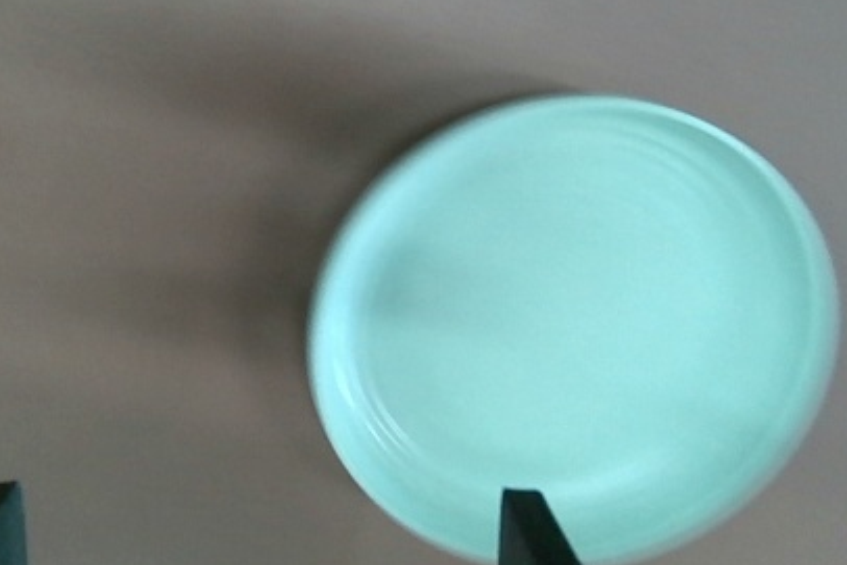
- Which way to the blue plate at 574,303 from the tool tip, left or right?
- The answer is right.
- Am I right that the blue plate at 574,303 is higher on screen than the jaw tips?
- Yes.
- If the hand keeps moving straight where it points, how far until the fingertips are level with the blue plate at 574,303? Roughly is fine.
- Estimated 17 cm.
